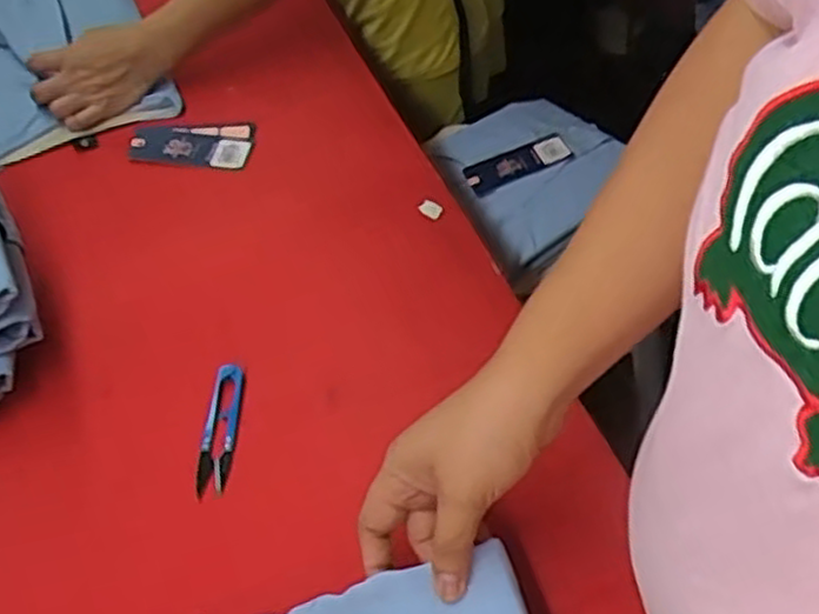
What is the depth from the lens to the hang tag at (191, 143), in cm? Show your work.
Edge pixels: (128, 146), (254, 146)
Real size parallel to the image plane ≈ 12.3 cm
Size in pixels = 254 - 128 = 126 px
Focal length ≈ 810 px
Depth = focal length · real size / size in pixels = 810 · 12.3 / 126 = 79.1 cm
